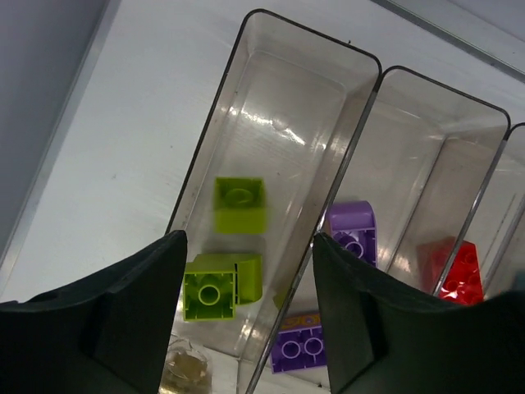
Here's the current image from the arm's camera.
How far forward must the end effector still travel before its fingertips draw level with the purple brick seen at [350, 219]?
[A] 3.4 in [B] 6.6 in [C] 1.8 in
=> C
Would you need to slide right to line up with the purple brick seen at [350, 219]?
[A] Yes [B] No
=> A
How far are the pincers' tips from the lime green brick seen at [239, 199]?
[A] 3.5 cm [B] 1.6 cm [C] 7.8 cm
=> C
